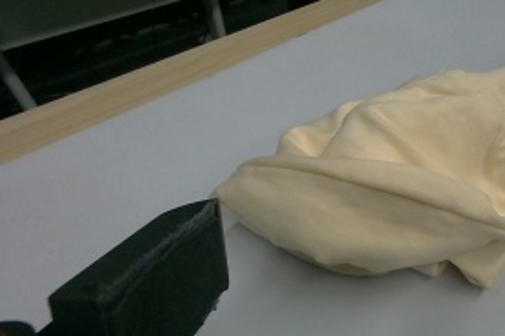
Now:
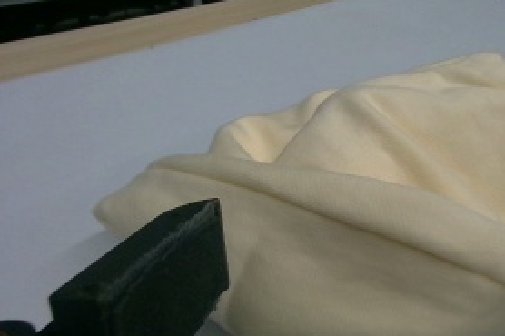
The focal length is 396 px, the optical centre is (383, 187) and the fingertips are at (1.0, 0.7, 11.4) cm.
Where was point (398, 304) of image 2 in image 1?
[401, 231]
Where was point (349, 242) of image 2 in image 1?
[370, 197]
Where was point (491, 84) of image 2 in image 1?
[456, 93]
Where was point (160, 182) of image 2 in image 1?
[254, 174]
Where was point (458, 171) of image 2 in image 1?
[436, 152]
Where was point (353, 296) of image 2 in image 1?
[375, 228]
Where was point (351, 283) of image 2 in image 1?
[373, 221]
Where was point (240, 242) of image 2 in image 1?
[308, 202]
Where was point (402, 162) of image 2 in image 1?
[399, 149]
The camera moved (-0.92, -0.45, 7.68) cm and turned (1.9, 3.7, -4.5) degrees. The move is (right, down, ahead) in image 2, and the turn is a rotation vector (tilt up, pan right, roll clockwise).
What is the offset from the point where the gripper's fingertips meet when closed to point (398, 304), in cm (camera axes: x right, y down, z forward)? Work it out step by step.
In image 1: (401, 231)
Lens distortion: small
Without the rotation = (401, 231) rotated by (-1.9, -3.7, 4.5) degrees = (371, 245)
Parallax in y = 245 − 304 = -59 px
Pixels from centre = 245 − 187 = 58 px
Depth = (focal length × move down − pixels from centre × move ahead) / parallax = (396 × (-0.45) − 58 × 7.68) / (-59) = (-178.2 − 445.44) / (-59) = -623.64 / (-59) = 10.6 cm
Right of the camera = (x − centre x) × depth / focal length = (398 − 383) × 10.6 / 396 = 0.4 cm
Down from the camera = (y − centre y) × depth / focal length = (304 − 187) × 10.6 / 396 = 3.1 cm
Offset = (right, down, depth) − fingertips = (0.4, 3.1, 10.6) − (1.0, 0.7, 11.4) = (-0.6, 2.4, -0.8) cm
If I closed now, would that point be between the fingertips? no
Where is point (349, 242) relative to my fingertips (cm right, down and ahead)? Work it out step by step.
In image 1: (370, 197)
Lens distortion: small
Without the rotation = (370, 197) rotated by (-1.9, -3.7, 4.5) degrees = (343, 208)
Parallax in y = 208 − 242 = -34 px
Pixels from centre = 208 − 187 = 21 px
Depth = (focal length × move down − pixels from centre × move ahead) / parallax = (396 × (-0.45) − 21 × 7.68) / (-34) = (-178.2 − 161.28) / (-34) = -339.48 / (-34) = 10.0 cm
Right of the camera = (x − centre x) × depth / focal length = (349 − 383) × 10.0 / 396 = -0.9 cm
Down from the camera = (y − centre y) × depth / focal length = (242 − 187) × 10.0 / 396 = 1.4 cm
Offset = (right, down, depth) − fingertips = (-0.9, 1.4, 10.0) − (1.0, 0.7, 11.4) = (-1.9, 0.7, -1.4) cm
If I closed now, would that point be between the fingertips? yes
